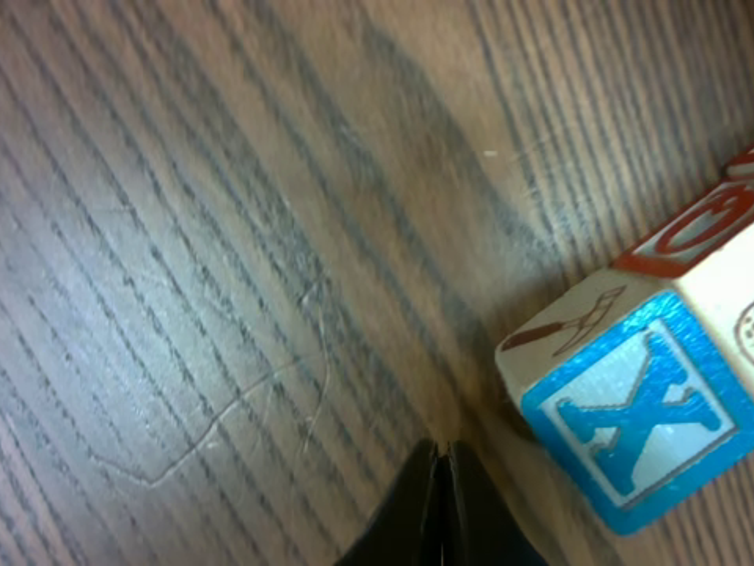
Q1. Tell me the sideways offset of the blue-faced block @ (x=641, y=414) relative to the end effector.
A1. 0.031 metres right

